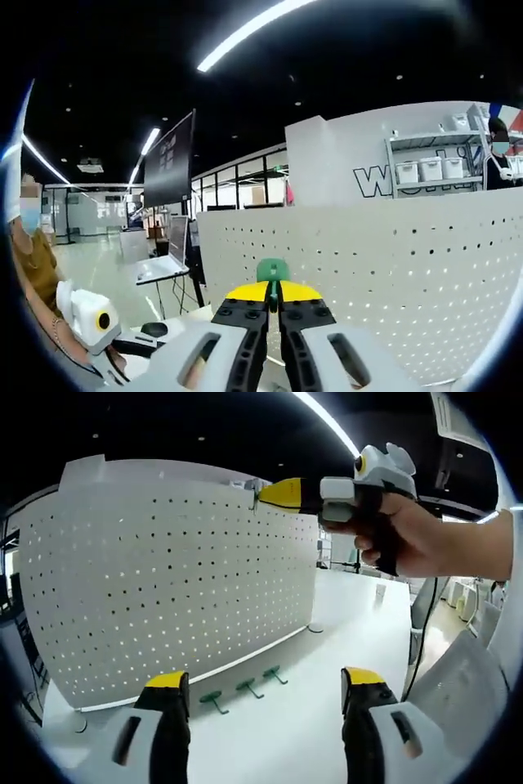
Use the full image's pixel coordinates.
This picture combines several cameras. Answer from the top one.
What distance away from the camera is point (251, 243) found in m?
0.311

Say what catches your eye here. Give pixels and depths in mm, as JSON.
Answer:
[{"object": "plate", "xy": [392, 262], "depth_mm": 162}, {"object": "laptop", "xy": [159, 265], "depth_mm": 702}]

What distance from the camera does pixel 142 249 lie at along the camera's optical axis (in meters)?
3.159

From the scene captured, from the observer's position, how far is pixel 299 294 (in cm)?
9.0

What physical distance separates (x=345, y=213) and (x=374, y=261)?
72 millimetres

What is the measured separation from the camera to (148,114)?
206.1cm

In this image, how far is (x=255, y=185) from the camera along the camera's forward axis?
4.282 metres

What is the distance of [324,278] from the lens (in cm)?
22.1

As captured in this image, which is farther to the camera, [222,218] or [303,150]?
[303,150]

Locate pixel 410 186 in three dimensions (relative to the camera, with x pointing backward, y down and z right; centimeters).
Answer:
(-146.6, -15.9, 156.2)

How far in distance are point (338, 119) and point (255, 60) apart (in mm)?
1673

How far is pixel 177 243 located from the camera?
76.6 centimetres

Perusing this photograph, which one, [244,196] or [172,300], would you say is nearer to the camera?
[172,300]

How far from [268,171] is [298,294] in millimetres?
4043

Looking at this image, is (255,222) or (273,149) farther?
(273,149)

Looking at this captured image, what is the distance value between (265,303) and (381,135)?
2842 mm

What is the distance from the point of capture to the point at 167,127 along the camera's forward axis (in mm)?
2599

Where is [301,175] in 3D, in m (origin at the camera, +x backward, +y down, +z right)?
(-2.847, -0.429, 0.507)
